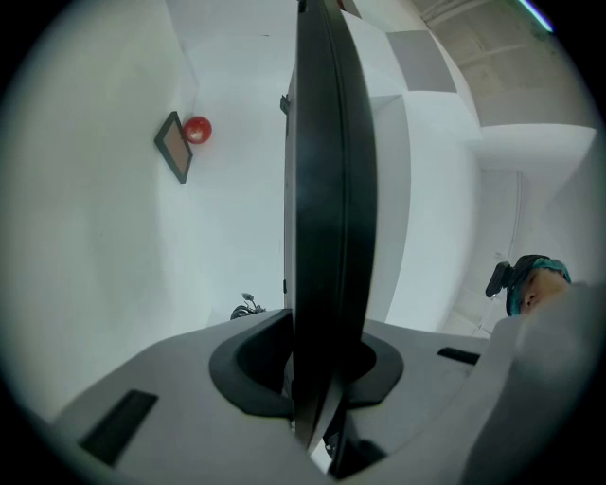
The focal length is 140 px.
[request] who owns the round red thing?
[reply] i can't tell who owns it from a photo.
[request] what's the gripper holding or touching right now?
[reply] it looks like it's got a big flat black panel between its jaws, though i can't be sure it's actually gripping it.
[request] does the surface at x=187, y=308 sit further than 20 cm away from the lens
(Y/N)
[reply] Y
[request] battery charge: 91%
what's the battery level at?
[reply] 91%
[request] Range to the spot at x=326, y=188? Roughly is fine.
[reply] Approximately 6 cm.
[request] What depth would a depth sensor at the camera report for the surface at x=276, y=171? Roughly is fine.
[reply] 45 cm from the camera.
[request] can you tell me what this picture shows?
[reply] it's a fisheye view from a gripper with a tall dark panel down the middle, a round red object next to a dark-framed flat thing on a pale surface to the left, and a person wearing a patterned head covering on the right.
